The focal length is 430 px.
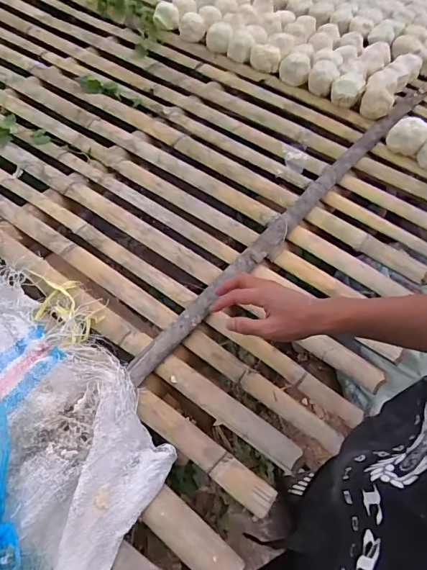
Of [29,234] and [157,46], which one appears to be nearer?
[29,234]

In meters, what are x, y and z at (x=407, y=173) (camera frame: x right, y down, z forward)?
(0.401, -0.229, 0.892)

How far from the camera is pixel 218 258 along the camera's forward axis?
758 mm

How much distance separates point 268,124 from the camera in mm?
959

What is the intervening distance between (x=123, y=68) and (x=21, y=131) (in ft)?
1.016

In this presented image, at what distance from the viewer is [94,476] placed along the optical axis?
53.1cm

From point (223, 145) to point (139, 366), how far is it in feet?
1.693

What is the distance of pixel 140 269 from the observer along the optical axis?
2.425ft

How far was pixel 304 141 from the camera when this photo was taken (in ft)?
3.030

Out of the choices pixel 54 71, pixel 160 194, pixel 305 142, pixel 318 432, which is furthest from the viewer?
pixel 54 71

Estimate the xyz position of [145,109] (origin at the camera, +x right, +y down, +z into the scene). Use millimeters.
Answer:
(-151, -391, 963)

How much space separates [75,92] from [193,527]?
91.8 centimetres

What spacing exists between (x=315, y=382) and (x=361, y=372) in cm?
7.3

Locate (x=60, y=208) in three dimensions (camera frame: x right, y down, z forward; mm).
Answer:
(-284, -142, 799)

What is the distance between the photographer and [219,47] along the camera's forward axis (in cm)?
106.5

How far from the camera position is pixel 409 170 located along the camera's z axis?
900 millimetres

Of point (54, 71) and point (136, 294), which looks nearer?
point (136, 294)

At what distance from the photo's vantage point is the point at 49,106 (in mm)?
971

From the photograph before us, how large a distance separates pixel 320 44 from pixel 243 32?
0.625 feet

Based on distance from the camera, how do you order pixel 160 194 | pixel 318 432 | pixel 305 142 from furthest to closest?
pixel 305 142, pixel 160 194, pixel 318 432

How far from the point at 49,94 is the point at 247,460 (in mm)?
887

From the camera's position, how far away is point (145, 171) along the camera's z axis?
0.863 m

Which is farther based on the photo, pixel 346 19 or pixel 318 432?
pixel 346 19
